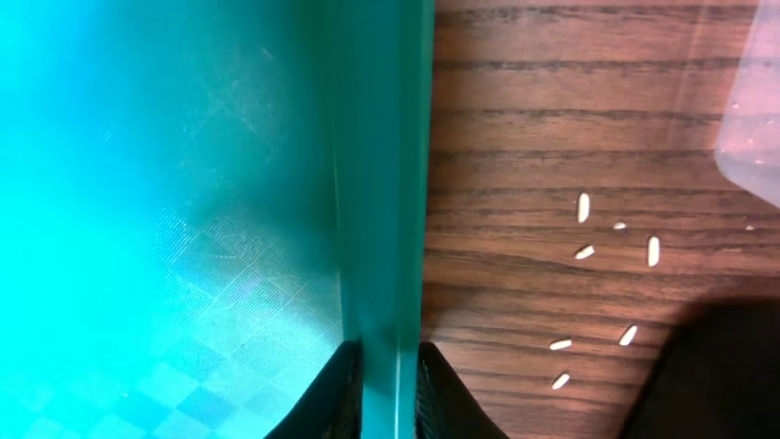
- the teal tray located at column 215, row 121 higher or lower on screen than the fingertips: Higher
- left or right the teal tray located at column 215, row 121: Left
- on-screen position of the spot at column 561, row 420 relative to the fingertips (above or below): Below
